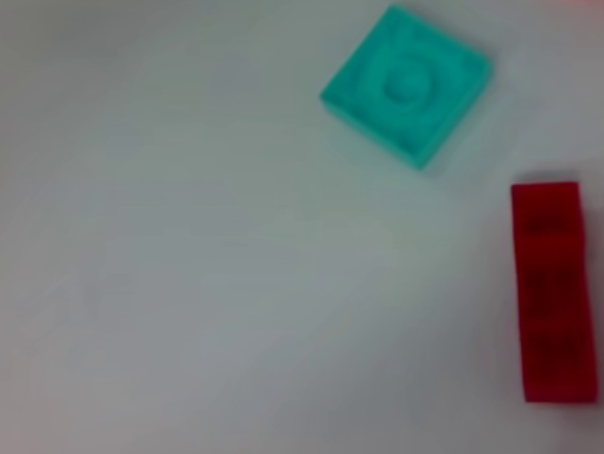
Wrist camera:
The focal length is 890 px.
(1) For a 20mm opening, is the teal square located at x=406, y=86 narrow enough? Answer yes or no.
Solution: No
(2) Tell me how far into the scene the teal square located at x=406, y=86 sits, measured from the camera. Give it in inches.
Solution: About 9in
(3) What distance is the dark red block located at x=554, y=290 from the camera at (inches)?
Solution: About 8in
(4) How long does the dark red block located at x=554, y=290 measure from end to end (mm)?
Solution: About 50mm
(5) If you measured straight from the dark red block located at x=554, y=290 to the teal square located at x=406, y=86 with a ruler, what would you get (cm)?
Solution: About 6cm
